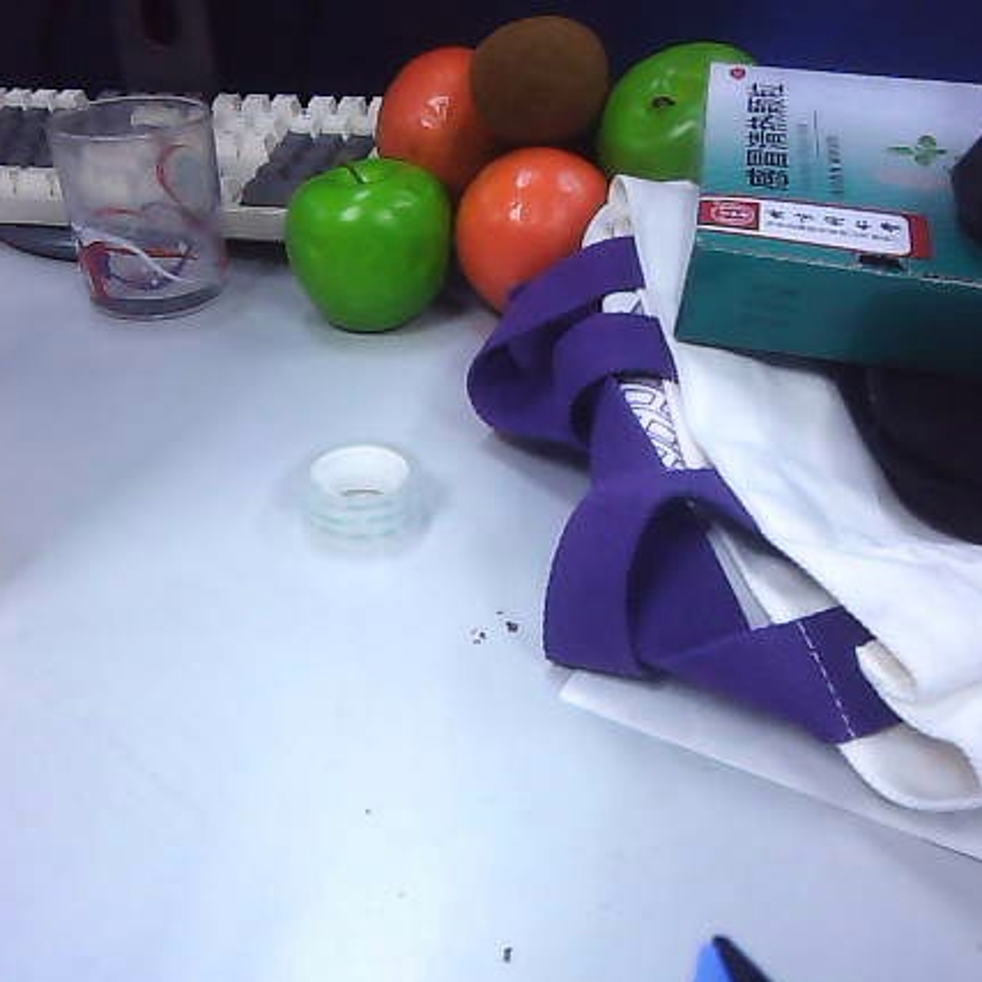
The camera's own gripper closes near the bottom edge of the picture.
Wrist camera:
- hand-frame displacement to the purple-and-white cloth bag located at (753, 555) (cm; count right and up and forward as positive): (10.2, -7.0, 18.3)
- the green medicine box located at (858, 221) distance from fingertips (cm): 31.3
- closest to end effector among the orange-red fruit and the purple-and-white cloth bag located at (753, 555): purple-and-white cloth bag
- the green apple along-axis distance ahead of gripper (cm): 41.2
